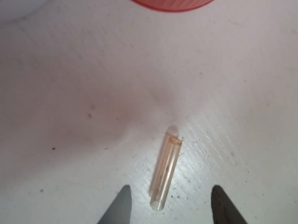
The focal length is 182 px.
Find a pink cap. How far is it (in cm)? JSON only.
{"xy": [164, 171], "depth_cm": 13.0}
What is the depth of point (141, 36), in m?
0.11
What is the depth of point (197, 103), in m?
0.13
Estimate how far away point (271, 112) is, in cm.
14.1
